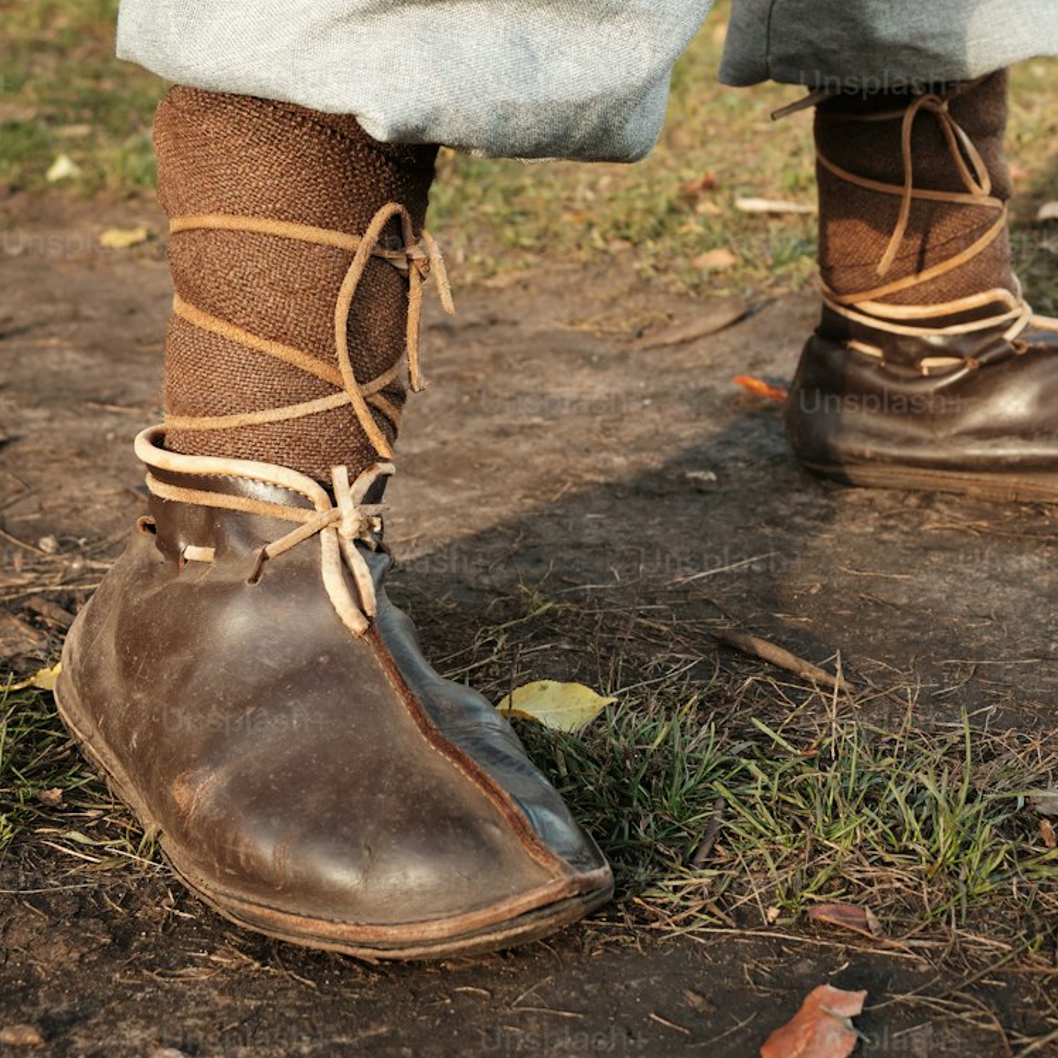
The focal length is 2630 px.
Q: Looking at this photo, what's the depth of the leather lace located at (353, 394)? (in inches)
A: About 42.3 in
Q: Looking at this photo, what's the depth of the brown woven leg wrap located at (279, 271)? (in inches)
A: About 41.7 in
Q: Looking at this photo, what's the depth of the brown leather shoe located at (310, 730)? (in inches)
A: About 40.0 in
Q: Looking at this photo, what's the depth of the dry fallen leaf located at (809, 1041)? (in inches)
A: About 37.3 in
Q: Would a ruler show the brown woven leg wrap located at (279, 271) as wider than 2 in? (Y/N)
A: Y
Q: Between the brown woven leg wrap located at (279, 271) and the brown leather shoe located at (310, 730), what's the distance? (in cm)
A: About 18.4 cm
